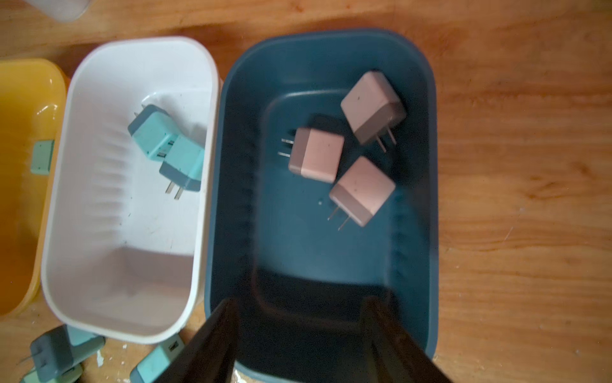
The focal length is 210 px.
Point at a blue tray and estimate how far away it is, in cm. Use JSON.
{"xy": [300, 272], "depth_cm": 21.7}
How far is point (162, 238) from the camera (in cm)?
25.1
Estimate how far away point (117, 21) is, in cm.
29.9
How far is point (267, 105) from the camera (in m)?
0.235
